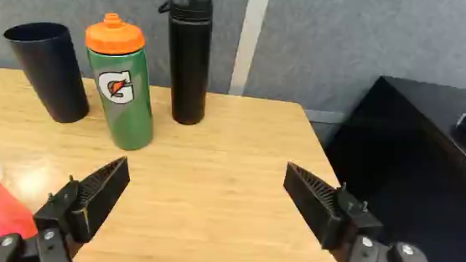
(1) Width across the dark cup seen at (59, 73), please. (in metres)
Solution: Around 0.084 metres
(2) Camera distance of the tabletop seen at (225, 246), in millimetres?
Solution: Around 267 millimetres
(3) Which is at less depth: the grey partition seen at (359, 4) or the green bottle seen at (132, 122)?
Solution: The green bottle
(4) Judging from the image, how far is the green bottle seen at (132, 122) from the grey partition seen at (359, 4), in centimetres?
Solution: Around 50.4 centimetres
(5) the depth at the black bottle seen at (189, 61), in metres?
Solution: Around 0.337 metres
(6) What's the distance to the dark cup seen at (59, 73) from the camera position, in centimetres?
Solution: Around 33.4 centimetres
